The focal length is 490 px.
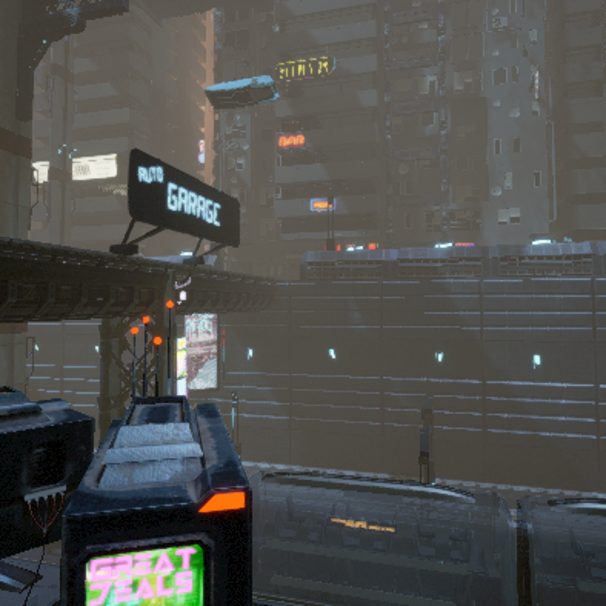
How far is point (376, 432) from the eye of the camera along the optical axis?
31209mm

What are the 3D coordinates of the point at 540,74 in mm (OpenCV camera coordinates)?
(19790, -19081, 40031)

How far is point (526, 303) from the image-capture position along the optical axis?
94.6 ft

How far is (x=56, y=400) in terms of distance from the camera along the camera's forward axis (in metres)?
6.22

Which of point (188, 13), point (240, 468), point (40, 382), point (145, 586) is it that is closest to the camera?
point (145, 586)

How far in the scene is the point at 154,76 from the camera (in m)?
53.8

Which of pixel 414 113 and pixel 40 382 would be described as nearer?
pixel 40 382

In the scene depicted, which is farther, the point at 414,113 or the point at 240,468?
the point at 414,113

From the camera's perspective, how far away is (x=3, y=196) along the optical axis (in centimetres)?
2384

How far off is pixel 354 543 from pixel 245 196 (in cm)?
3595

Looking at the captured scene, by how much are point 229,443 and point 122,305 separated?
14653 millimetres

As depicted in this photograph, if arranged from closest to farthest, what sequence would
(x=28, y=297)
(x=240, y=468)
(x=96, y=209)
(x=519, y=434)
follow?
(x=240, y=468) < (x=28, y=297) < (x=519, y=434) < (x=96, y=209)

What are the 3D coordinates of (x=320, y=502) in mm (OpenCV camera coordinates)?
(948, 10538, 26862)

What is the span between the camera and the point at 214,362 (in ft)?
113

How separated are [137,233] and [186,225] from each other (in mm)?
37441

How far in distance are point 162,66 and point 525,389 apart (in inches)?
2003

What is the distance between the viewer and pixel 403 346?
101 feet

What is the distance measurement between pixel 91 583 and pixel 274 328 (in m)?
29.9

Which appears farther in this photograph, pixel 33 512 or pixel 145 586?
pixel 33 512

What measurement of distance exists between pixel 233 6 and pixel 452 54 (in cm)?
2066

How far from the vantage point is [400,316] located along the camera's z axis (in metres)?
30.8

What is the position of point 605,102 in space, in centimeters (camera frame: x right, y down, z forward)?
(2509, -1673, 4005)

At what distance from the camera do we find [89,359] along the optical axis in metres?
37.1
